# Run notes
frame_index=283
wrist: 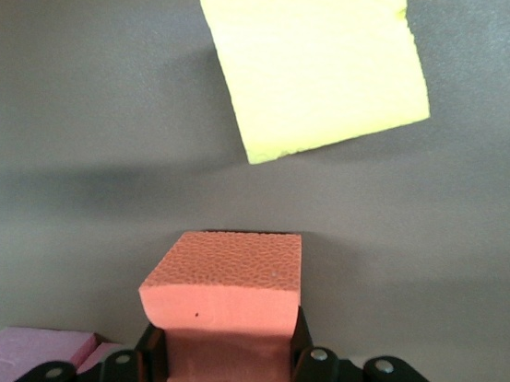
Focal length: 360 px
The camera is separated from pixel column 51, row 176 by 20 cm.
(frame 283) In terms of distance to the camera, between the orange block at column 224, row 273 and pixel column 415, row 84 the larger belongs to the orange block at column 224, row 273.
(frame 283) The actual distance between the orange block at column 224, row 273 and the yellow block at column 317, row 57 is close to 8 cm.
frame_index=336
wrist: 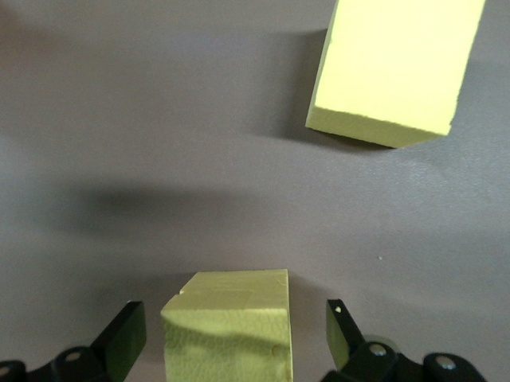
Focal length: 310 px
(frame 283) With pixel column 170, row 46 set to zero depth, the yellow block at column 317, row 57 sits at -7 cm.
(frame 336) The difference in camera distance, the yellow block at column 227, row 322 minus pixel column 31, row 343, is -8 cm.
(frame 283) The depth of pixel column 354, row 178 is 18 cm.
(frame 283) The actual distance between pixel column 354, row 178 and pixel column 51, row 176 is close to 17 cm.
